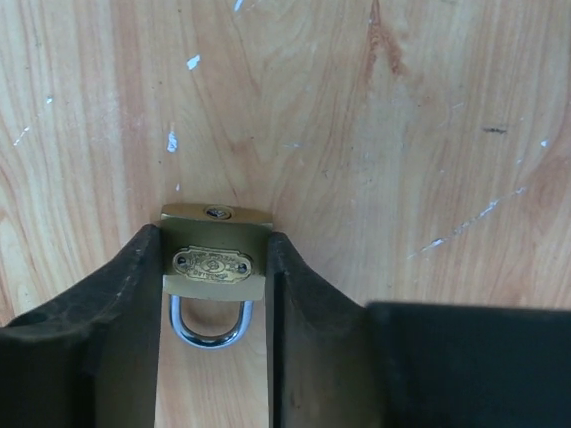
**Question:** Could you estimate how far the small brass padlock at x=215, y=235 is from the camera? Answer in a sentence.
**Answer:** The z-distance from the camera to the small brass padlock at x=215, y=235 is 13.9 cm.

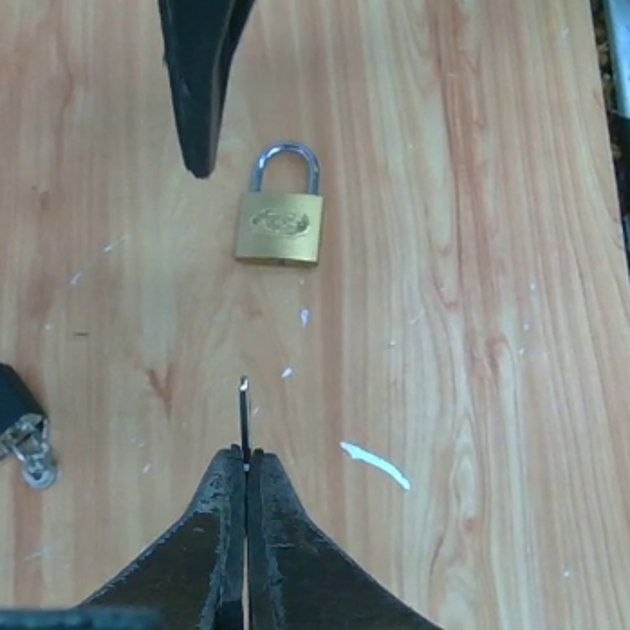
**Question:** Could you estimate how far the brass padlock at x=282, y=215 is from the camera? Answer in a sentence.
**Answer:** The z-distance from the camera to the brass padlock at x=282, y=215 is 34.6 cm.

